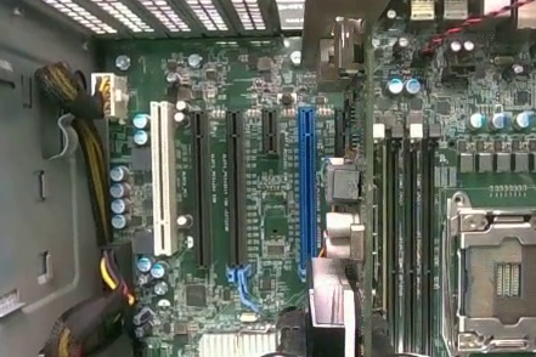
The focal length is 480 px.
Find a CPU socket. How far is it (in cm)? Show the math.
Position in the image: (506, 299)
Endpoints: (508, 209), (508, 352)
Size in the image = 352 - 209 = 143 px
Physical size ≈ 8.4 cm
Distance from the camera = focal length · physical size / size in the image = 480 · 8.4 / 143 = 28.2 cm
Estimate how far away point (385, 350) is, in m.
0.12
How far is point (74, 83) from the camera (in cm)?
21.0
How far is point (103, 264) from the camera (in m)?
0.25
